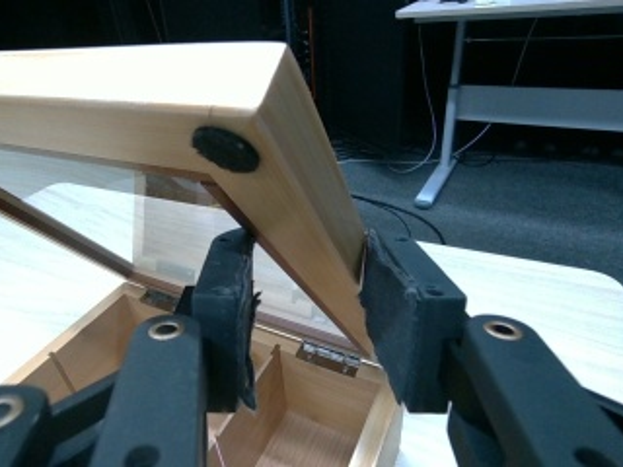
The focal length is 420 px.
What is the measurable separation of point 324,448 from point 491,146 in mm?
2274

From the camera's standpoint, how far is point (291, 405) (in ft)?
0.991

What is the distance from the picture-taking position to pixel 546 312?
0.395 m

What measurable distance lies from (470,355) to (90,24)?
1.691m

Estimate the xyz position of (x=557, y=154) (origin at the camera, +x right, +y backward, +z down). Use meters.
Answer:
(1.212, -2.209, -0.391)

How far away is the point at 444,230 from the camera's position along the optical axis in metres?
1.696

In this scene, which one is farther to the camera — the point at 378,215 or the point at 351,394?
the point at 378,215

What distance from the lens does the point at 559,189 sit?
191.4 centimetres

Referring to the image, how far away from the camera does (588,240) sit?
5.250ft

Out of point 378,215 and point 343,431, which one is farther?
point 378,215

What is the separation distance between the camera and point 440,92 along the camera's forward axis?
6.855 feet

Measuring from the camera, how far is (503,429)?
0.057 meters

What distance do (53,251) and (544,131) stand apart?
2358 millimetres

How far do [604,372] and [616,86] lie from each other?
178.7cm

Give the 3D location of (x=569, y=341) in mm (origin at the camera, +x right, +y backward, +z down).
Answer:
(210, -366, 89)

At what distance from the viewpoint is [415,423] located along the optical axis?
12.07 inches

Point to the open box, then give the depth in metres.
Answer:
[289,417], 0.304 metres

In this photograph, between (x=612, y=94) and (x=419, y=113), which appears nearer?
(x=612, y=94)
